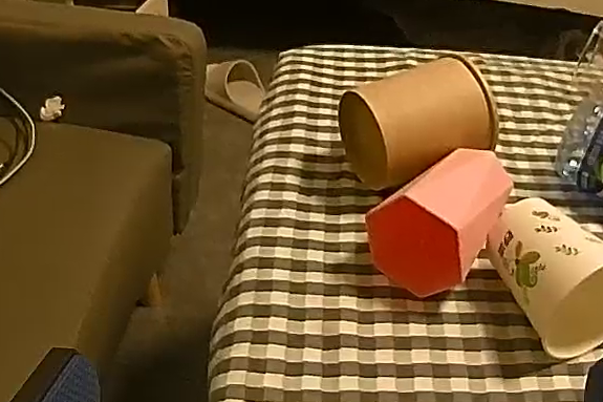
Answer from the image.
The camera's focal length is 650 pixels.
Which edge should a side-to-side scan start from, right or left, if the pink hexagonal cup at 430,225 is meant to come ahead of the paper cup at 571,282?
Left.

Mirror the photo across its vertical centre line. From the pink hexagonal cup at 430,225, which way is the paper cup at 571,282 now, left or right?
Left.

